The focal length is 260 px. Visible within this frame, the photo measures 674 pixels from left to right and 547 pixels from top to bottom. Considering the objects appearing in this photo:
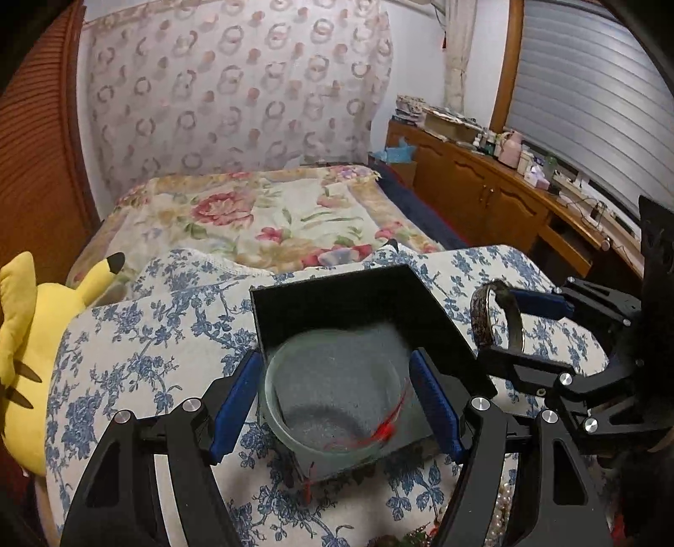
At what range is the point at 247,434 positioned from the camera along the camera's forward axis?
153mm

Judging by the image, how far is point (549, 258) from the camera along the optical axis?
1.045 meters

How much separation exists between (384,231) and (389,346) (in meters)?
0.712

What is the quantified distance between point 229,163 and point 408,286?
1.948m

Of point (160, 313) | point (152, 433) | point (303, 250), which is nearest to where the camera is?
point (152, 433)

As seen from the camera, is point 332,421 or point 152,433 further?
point 332,421

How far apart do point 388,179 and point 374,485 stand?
1.347m

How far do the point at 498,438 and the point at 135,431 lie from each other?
111 millimetres

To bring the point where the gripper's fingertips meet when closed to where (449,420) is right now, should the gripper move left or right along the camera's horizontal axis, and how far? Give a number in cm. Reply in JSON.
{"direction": "right", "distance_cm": 3.7}

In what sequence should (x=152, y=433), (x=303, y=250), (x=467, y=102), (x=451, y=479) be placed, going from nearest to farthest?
(x=152, y=433) < (x=451, y=479) < (x=303, y=250) < (x=467, y=102)

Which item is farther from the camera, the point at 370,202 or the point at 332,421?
the point at 370,202

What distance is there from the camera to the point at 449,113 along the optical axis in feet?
4.521

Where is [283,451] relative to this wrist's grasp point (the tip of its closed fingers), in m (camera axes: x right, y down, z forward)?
(-0.036, 0.078, 0.017)

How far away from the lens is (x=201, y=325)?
0.698 ft

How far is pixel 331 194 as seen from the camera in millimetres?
1076

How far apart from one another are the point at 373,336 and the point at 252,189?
1036 millimetres

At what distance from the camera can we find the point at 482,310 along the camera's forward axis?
0.399 ft

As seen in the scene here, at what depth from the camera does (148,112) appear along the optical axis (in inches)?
44.65

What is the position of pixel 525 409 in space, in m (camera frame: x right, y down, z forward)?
(0.178, 0.116, 0.176)

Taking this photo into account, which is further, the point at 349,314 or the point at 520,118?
the point at 520,118

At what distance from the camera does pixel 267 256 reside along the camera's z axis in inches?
27.93

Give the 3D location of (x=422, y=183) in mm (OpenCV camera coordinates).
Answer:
(631, -751, 1728)

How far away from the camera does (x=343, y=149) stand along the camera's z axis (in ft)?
6.311

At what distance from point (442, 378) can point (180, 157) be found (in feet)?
6.796

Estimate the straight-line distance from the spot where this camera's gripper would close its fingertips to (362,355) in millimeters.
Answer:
20

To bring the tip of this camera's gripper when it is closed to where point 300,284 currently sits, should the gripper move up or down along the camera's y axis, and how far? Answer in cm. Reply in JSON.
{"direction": "up", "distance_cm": 3.6}

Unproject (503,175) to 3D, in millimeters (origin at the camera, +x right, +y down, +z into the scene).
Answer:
(912, -605, 1115)
